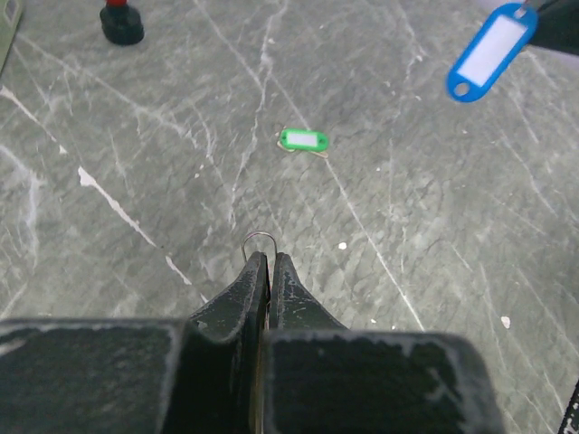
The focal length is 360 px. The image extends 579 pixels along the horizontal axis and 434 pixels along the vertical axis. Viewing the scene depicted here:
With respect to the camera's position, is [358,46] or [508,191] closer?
[508,191]

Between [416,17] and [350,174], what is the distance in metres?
0.307

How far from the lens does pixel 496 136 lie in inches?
16.41

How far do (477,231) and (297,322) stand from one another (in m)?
0.328

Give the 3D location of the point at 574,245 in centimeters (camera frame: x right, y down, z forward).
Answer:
(29.8, 2.7, 36.5)

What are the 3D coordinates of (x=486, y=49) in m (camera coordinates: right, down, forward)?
(0.102, -0.088, 0.181)

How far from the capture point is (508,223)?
36.1cm

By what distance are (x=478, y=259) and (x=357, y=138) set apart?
0.552 feet

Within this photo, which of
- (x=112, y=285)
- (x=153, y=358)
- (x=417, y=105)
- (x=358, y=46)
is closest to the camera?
(x=153, y=358)

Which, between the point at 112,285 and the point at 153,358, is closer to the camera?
the point at 153,358

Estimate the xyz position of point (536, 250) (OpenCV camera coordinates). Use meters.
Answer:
(0.249, 0.032, 0.352)

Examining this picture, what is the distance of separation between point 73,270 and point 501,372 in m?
0.350

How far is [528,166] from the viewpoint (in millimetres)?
404

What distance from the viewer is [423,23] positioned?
49.5cm

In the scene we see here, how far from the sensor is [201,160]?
32.8 centimetres

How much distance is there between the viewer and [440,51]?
472 millimetres

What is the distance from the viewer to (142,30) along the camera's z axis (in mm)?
379

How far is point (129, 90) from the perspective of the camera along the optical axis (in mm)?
348

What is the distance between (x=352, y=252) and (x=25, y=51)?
1.224 ft

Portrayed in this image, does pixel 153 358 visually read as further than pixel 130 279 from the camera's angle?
No

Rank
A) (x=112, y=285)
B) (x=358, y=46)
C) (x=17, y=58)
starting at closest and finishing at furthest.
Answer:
(x=112, y=285), (x=17, y=58), (x=358, y=46)

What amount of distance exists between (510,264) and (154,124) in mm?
368

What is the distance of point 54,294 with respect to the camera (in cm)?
25.5
